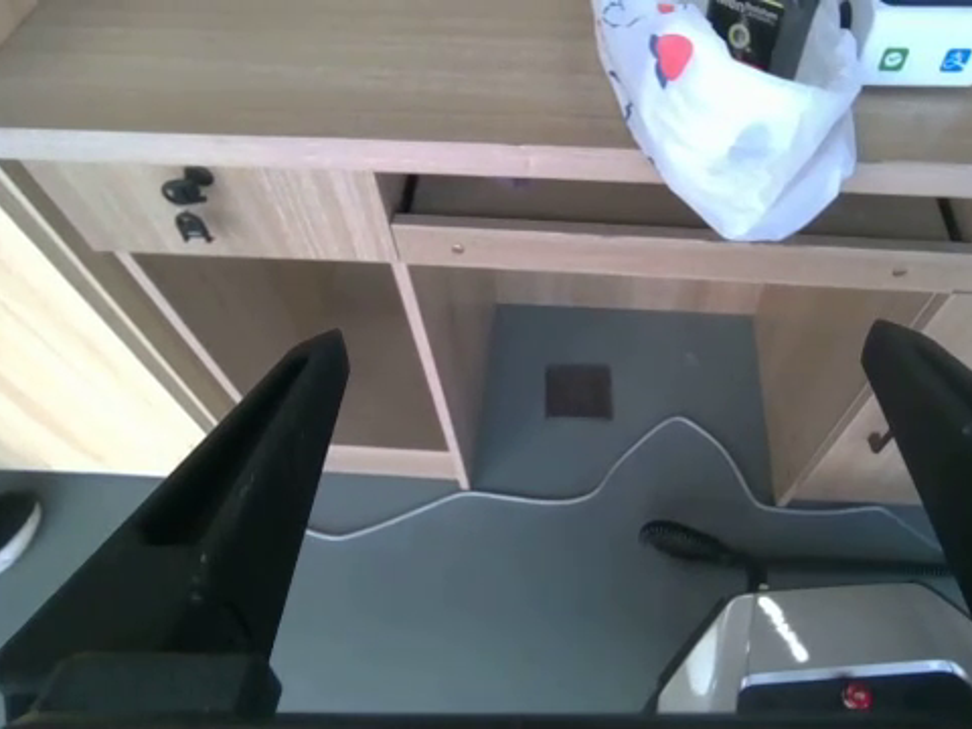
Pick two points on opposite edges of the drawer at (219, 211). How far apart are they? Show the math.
True size ≈ 27.2 cm
Endpoints: (60, 206), (388, 217)
Size in the image = sqrt((388 - 60)^2 + (217 - 206)^2) = 328 px
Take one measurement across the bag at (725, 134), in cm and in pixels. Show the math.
True size ≈ 10.6 cm
Endpoints: (725, 43), (725, 237)
Size in the image = 237 - 43 = 194 px
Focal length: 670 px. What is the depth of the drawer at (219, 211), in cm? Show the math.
Depth = focal length * true size / size in the image = 670 * 27.2 / 328 = 55.6 cm
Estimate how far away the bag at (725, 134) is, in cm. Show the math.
Depth = focal length * true size / size in the image = 670 * 10.6 / 194 = 36.6 cm
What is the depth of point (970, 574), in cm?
9.9
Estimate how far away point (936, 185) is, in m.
0.451
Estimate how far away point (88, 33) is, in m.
0.525
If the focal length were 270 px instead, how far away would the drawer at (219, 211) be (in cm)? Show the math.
Depth = focal length * true size / size in the image = 270 * 27.2 / 328 = 22.4 cm
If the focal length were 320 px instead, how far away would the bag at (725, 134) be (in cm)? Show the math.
Depth = focal length * true size / size in the image = 320 * 10.6 / 194 = 17.5 cm
